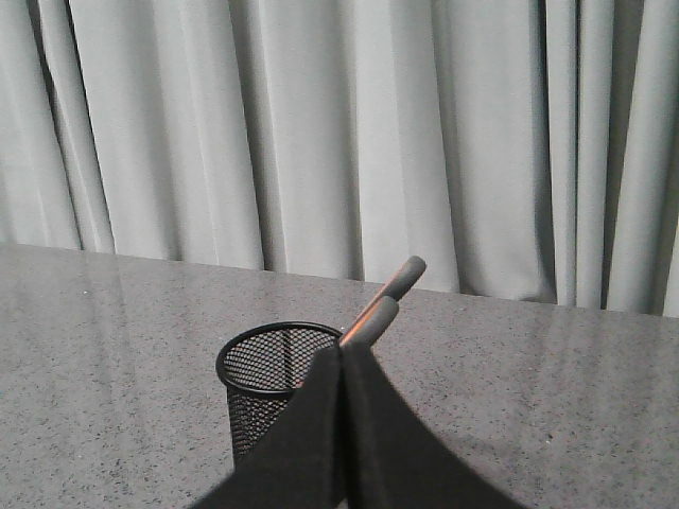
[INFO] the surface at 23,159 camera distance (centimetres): 88.1
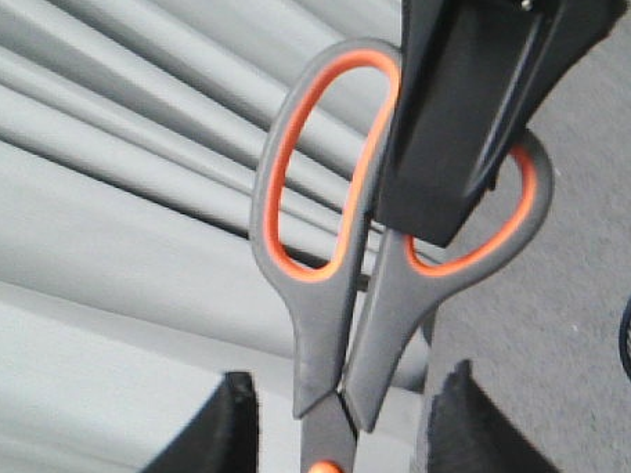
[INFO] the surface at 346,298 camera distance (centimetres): 18.7
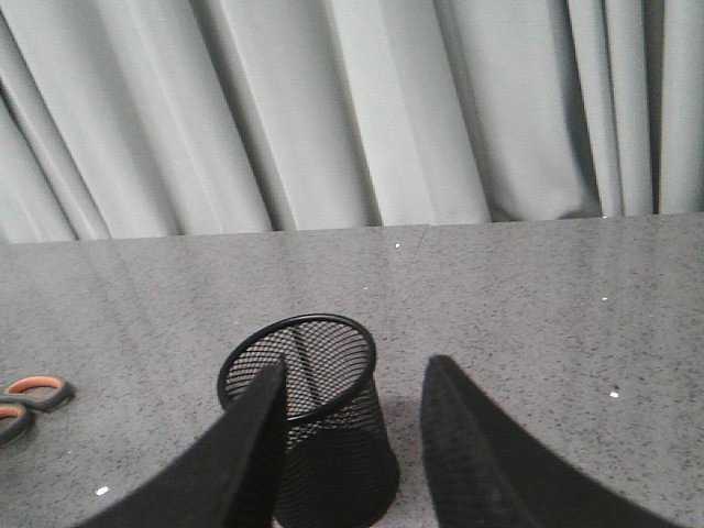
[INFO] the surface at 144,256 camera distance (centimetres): 73.0
